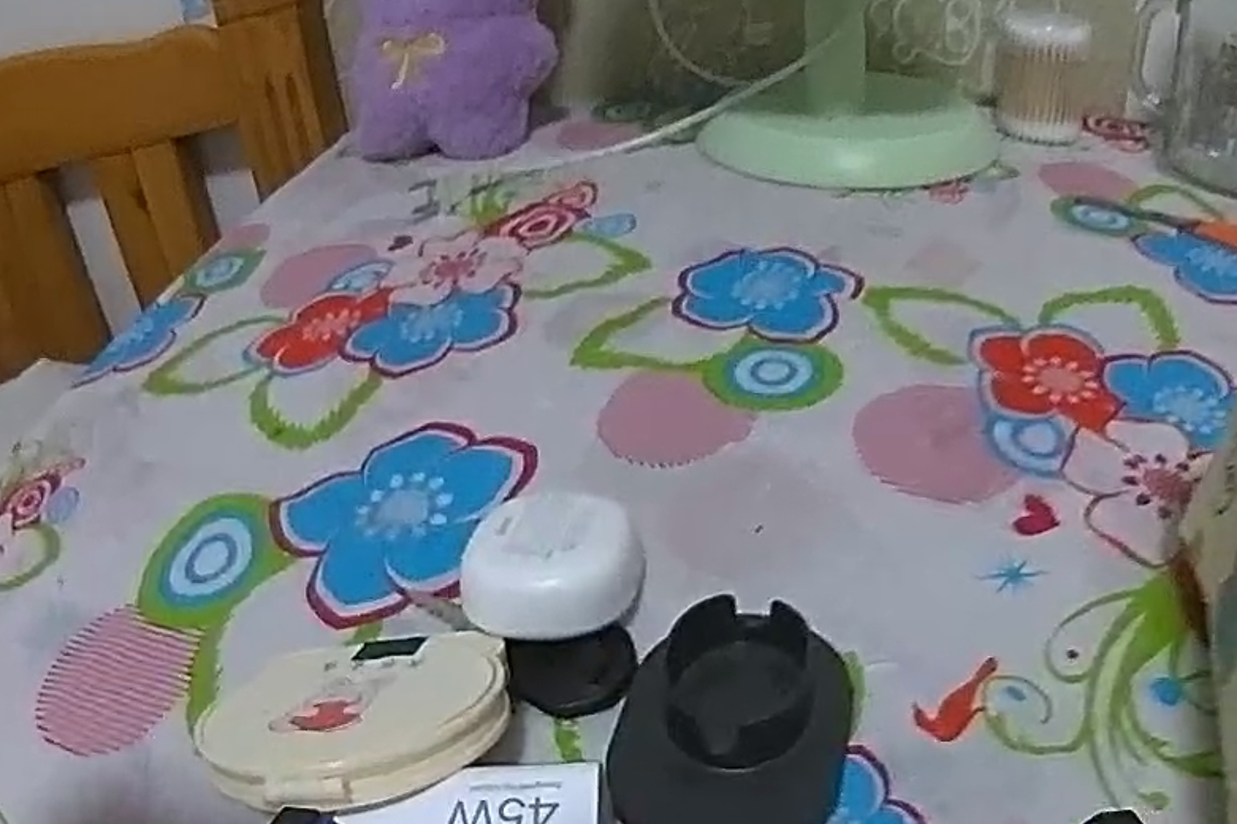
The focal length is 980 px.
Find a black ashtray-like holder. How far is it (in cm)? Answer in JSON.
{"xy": [730, 726], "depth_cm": 21.6}
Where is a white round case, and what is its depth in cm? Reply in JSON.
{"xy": [550, 561], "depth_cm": 23.7}
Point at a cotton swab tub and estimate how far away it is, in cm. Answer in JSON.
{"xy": [1041, 70], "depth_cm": 50.1}
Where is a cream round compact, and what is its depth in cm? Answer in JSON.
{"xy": [353, 712], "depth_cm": 20.0}
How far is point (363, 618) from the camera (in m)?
0.26
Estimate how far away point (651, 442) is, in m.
0.31
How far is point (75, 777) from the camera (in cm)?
22.2
